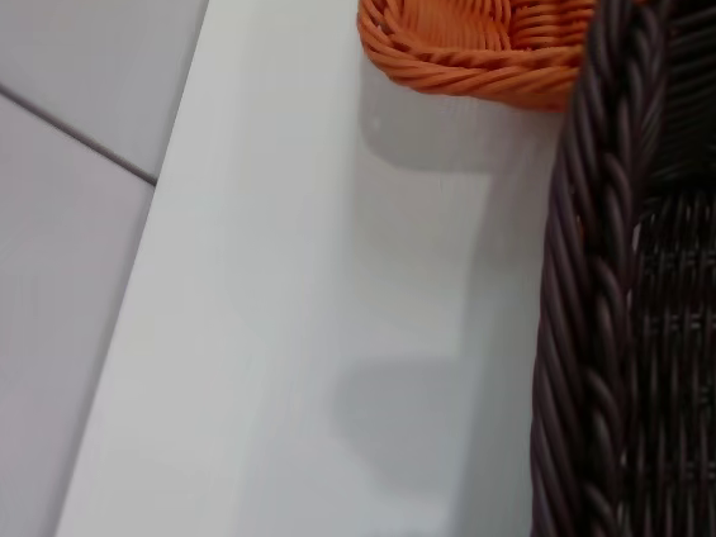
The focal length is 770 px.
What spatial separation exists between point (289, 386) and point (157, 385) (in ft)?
0.248

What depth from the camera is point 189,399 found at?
384 millimetres

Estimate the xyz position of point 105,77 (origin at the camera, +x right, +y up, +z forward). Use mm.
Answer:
(-127, 97, 390)

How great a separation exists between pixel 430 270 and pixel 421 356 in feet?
0.130

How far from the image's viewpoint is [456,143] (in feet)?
1.193

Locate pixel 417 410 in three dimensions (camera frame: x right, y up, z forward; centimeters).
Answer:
(2.6, -6.2, 33.5)

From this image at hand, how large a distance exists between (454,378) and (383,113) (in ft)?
0.456

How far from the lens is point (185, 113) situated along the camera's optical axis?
1.437ft

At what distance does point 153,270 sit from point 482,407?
0.635ft

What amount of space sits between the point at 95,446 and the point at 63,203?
0.125 meters

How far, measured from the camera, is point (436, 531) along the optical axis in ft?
1.044

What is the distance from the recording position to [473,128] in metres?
0.362

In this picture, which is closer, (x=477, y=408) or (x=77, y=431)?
(x=477, y=408)

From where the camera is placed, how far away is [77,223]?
15.10 inches

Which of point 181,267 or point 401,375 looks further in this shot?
point 181,267

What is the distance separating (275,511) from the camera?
350mm

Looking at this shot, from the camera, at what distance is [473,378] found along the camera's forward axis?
1.079ft

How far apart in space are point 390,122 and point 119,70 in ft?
0.471

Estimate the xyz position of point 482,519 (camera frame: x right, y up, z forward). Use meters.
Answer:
(0.050, -0.101, 0.312)

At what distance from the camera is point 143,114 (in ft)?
1.367
